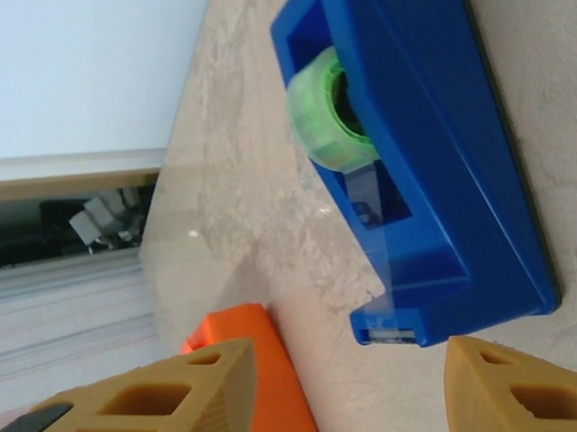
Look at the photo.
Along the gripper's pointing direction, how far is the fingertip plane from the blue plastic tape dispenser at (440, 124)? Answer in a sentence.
Depth-wise, along the approach, the blue plastic tape dispenser at (440, 124) lies in front of the fingers by 8.3 centimeters.
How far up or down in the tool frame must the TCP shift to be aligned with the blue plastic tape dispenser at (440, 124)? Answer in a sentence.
The gripper's vertical error to the blue plastic tape dispenser at (440, 124), expressed in its own frame, is 2.7 centimeters up.
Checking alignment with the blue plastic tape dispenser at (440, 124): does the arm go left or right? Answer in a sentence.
To grasp the blue plastic tape dispenser at (440, 124), the jaws have to slide right.
